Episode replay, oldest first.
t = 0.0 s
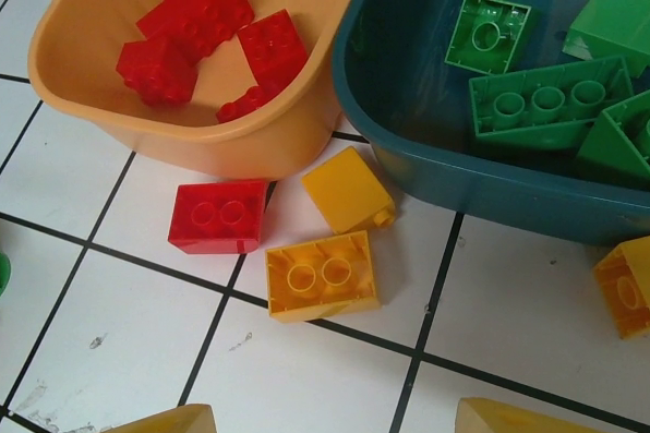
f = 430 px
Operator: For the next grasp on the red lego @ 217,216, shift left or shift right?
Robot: left
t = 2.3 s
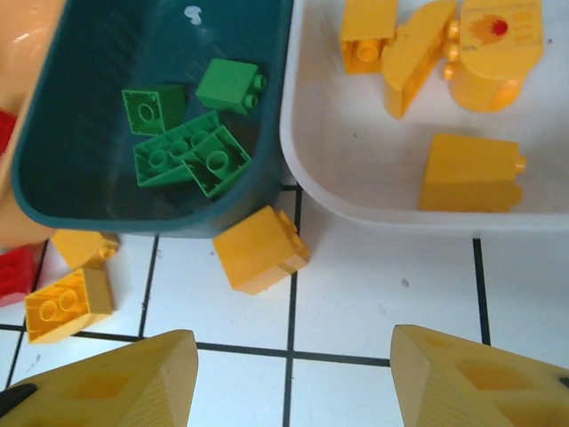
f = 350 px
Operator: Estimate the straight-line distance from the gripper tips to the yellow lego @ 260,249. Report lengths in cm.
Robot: ~9.6 centimeters
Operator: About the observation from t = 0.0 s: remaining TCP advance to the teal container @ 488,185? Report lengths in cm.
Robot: ~7.7 centimeters
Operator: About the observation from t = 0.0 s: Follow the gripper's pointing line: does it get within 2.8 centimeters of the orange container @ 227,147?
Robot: no
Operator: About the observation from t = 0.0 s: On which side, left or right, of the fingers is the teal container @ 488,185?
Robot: right
